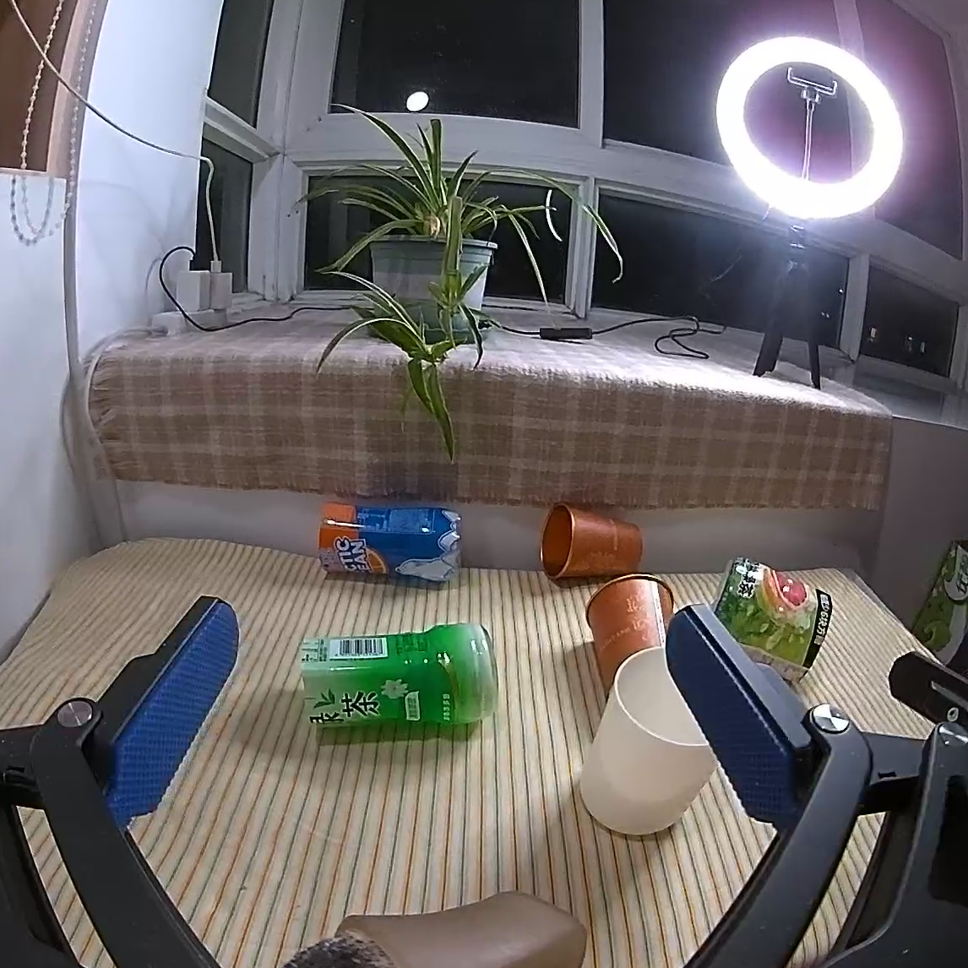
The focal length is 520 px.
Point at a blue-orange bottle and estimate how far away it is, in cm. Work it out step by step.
Position in the image: (390, 545)
Opposite edges: (317, 539), (461, 547)
Apparent size = sqrt((461 - 317)**2 + (547 - 539)**2) = 144 px
Physical size ~ 12.5 cm
Depth = focal length * physical size / apparent size = 520 * 12.5 / 144 = 45.1 cm
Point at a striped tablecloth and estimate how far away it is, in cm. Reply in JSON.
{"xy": [360, 819], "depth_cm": 23.6}
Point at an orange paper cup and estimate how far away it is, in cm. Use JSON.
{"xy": [623, 620], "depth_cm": 34.1}
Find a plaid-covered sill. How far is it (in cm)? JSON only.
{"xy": [488, 414], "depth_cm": 46.9}
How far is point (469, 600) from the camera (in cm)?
45.0
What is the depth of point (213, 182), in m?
0.858
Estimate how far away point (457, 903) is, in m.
0.190
